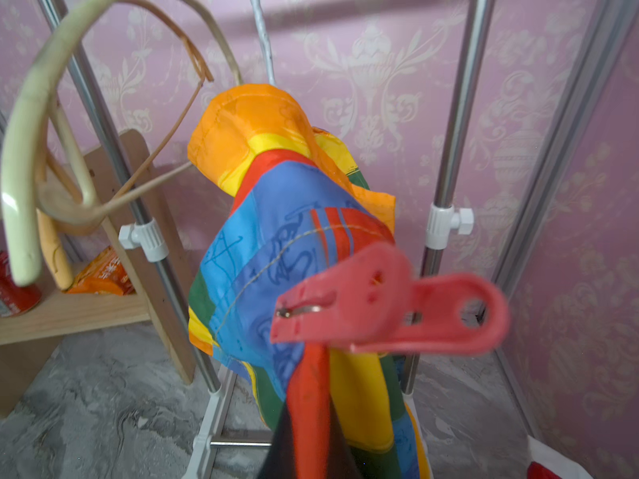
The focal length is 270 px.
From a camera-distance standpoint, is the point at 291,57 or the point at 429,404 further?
the point at 429,404

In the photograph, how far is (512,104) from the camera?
479mm

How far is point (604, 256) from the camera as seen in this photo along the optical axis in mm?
425

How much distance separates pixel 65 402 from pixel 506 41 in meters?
1.06

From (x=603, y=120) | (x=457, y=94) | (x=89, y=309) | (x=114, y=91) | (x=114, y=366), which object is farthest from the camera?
(x=114, y=366)

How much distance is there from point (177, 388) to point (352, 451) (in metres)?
0.64

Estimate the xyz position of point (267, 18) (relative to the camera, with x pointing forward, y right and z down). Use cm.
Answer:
(44.9, -8.9, -35.2)

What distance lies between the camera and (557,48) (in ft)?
1.42

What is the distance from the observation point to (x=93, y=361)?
0.64 metres

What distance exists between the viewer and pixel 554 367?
522mm

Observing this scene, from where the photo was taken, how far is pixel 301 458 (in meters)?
0.06

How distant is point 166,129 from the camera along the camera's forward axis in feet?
1.88

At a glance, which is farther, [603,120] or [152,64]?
[152,64]

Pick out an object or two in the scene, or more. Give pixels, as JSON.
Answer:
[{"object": "red clothespin", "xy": [376, 306]}, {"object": "cream hanger", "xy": [16, 178]}]

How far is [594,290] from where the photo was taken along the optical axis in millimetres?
441

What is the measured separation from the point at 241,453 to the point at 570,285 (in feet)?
2.10

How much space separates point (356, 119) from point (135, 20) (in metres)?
0.45

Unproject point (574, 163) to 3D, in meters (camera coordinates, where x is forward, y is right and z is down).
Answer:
(0.479, 0.430, -0.121)
